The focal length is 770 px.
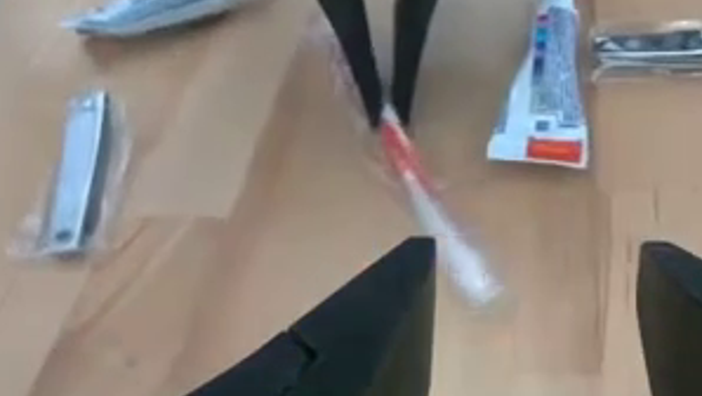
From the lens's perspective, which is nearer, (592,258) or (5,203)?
(592,258)

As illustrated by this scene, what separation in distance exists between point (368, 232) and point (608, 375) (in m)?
0.10

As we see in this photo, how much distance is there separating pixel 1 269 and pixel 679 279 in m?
0.28

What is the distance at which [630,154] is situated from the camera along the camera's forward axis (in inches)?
10.78

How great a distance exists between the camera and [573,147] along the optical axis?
0.883 ft

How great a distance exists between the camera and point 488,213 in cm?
27.2

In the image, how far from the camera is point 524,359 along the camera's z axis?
234 millimetres

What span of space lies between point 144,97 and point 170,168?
52 mm

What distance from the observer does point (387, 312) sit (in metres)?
0.08

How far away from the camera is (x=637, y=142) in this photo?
10.88 inches

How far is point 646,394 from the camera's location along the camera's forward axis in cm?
21.6

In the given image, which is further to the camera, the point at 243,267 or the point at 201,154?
the point at 201,154

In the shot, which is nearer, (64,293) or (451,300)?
(451,300)

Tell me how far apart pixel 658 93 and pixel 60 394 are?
0.782 feet

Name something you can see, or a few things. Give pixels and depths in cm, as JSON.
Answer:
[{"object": "white tube", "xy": [542, 74], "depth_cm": 28.8}]

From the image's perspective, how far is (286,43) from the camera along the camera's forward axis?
1.194 ft

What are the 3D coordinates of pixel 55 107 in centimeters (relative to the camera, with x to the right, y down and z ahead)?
(-13.1, -4.2, 37.1)

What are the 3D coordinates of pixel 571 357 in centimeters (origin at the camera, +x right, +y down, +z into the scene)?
(6.8, 4.9, 23.0)
